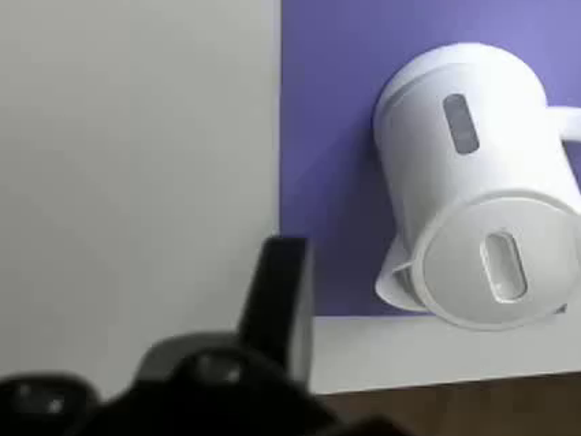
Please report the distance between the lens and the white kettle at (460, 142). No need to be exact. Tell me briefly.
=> Depth: 26 inches.
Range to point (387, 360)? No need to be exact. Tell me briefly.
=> I'd estimate 37 inches.
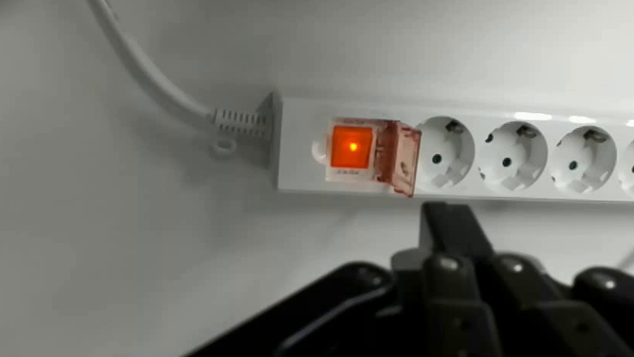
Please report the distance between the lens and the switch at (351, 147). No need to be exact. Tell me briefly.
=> Depth: 11 inches.
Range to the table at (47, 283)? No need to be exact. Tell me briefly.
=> I'd estimate 12 inches.
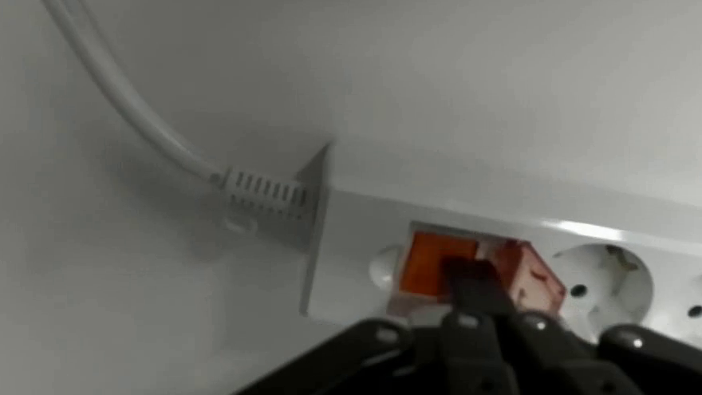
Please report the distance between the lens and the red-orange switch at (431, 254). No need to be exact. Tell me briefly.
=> Depth: 7 inches.
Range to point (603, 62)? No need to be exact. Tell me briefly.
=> I'd estimate 7 inches.
